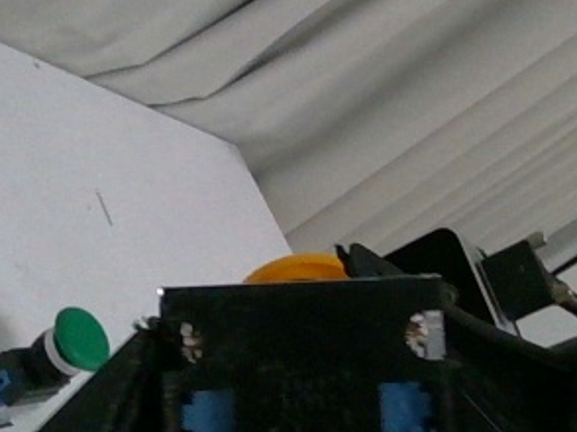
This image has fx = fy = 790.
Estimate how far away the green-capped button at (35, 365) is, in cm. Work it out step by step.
Physical size ~ 3.0 cm
Edge pixels: (23, 348), (54, 393)
Size in pixels = sqrt((54 - 23)**2 + (393 - 348)**2) = 55 px
Distance from the camera = focal length * physical size / size in pixels = 790 * 3.0 / 55 = 43.1 cm
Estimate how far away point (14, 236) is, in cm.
54.1
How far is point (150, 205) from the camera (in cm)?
73.7
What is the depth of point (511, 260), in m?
0.231
